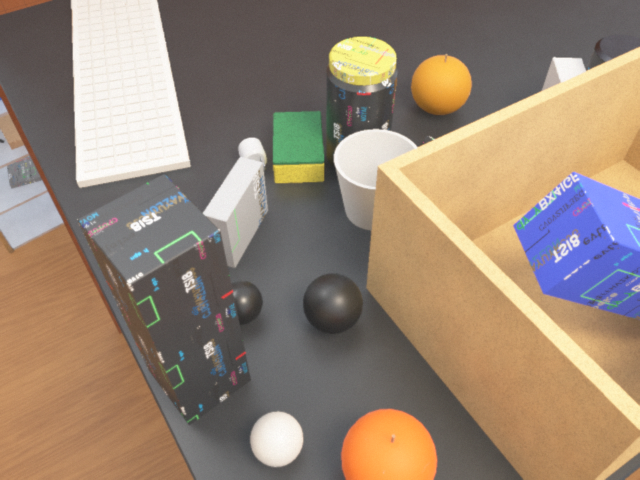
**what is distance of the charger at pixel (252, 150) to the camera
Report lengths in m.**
0.701

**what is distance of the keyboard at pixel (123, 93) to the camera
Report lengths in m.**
0.802

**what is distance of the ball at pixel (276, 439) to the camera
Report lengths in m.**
0.475

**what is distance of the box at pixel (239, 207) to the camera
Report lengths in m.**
0.600

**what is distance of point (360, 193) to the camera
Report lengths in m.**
0.611

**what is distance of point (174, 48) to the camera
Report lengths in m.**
0.893

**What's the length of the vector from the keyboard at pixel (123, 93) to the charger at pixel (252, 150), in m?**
0.227

